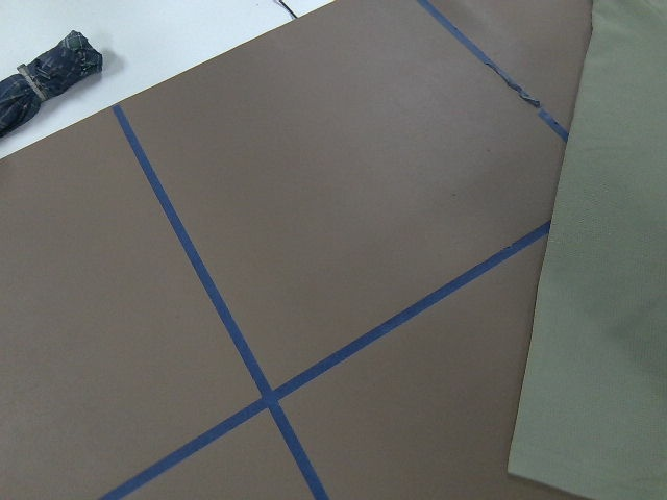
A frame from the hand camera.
Question: Is the spot at <503, 205> in excess of 700 millimetres from the lens?
Answer: No.

Question: Tell me the distance from the camera to the spot at <551, 21>. Use mm.
Answer: 592 millimetres.

Question: Taking depth into account, what's the distance between the spot at <503, 205> and the spot at <578, 317> in mm?
Answer: 128 millimetres.

Question: Taking 1000 millimetres as the threshold, is the spot at <568, 47> beyond it from the camera?
Answer: No.

Question: What's the extra depth of the spot at <204, 213> beyond the spot at <578, 317> in mm?
Answer: 71 millimetres.

